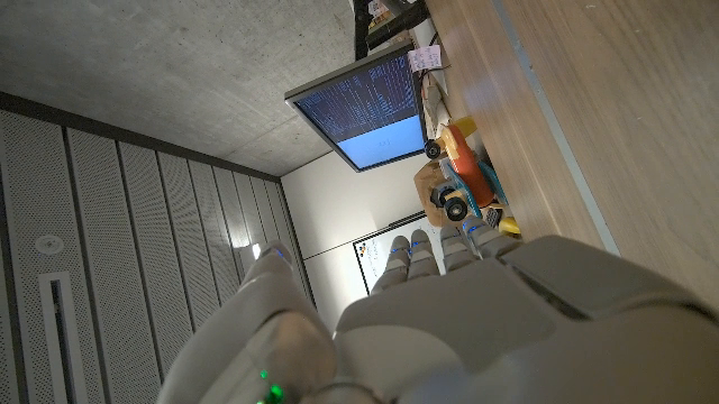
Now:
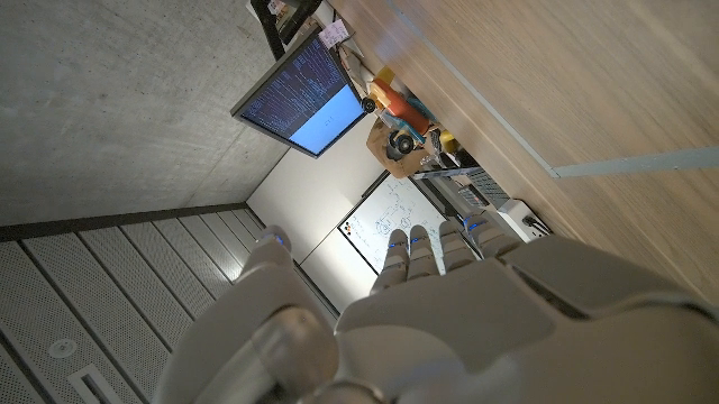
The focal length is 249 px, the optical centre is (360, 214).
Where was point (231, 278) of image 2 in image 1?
[234, 245]
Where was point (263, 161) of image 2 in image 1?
[311, 147]
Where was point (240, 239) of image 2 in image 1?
[260, 210]
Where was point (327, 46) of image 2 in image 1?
[412, 68]
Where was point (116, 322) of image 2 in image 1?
[109, 241]
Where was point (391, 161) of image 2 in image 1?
[432, 205]
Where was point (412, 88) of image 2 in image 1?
[492, 152]
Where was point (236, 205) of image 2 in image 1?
[270, 177]
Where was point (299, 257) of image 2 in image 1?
[307, 253]
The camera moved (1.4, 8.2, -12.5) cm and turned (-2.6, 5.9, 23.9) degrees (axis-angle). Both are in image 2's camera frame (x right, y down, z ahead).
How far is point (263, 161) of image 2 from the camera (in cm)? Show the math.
In image 1: (311, 147)
Lens distortion: small
Corrected for the turn = (311, 147) rotated by (2.6, -5.9, -23.9) degrees = (257, 165)
Parallax in x = 257 - 263 = -6 px, too small to triangulate
Depth by eye ≈ 243.1 cm
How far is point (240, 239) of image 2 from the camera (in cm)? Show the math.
In image 1: (260, 210)
Lens distortion: small
Corrected for the turn = (260, 210) rotated by (2.6, -5.9, -23.9) degrees = (235, 247)
Parallax in y = 247 - 239 = 8 px, too small to triangulate
Depth by eye ≈ 228.8 cm
